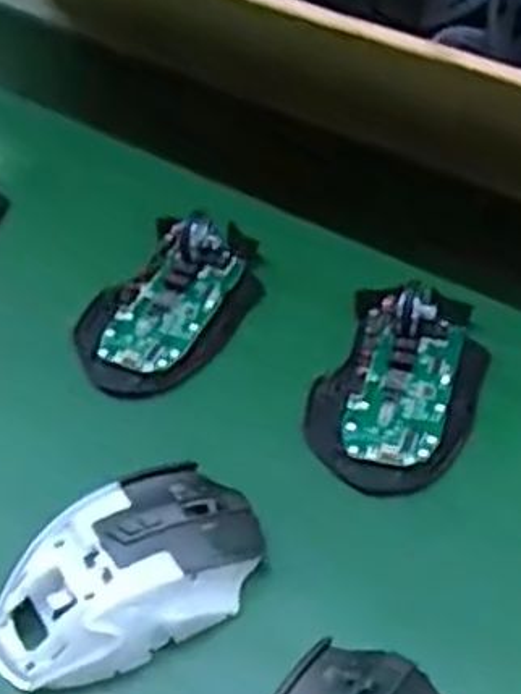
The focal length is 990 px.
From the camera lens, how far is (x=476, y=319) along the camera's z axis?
489 millimetres

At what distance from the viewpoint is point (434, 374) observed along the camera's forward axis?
464 mm

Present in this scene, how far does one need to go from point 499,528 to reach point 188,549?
0.439 feet

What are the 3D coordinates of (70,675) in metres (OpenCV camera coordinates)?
(-0.074, 0.126, 0.372)

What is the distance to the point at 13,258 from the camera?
0.567m

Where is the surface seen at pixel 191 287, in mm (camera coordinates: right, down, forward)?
(-35, -29, 517)

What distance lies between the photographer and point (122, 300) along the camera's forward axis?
1.692 feet

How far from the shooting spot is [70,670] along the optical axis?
371mm

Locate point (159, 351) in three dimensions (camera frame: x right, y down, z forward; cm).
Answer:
(-4.9, 0.3, 48.9)

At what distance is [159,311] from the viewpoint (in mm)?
507

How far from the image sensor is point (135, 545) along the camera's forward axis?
38.0 centimetres

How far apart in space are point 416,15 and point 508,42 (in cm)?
5.2

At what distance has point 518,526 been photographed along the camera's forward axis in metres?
0.413

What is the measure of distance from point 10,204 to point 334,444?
25.8cm

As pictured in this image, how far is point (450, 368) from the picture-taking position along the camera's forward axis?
0.468m

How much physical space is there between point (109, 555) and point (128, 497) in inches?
1.23
